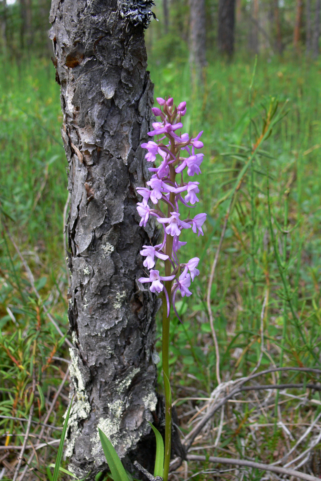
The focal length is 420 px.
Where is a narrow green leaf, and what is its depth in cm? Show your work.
Location: (158, 453)
Edges: (150, 422), (161, 477)
Span in pixels = √((161 - 150)² + (477 - 422)²) = 56 px
True span ≈ 2.7 cm
Distance = focal length · true span / span in pixels = 420 · 2.7 / 56 = 20.2 cm
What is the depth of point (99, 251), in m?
0.20
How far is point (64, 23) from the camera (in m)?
0.18
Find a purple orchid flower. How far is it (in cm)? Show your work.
Location: (171, 201)
Edges: (167, 316), (171, 97)
Span in pixels = √((171 - 167)² + (316 - 97)²) = 219 px
True span ≈ 9.4 cm
Distance = focal length · true span / span in pixels = 420 · 9.4 / 219 = 18.0 cm
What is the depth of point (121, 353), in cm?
21.4
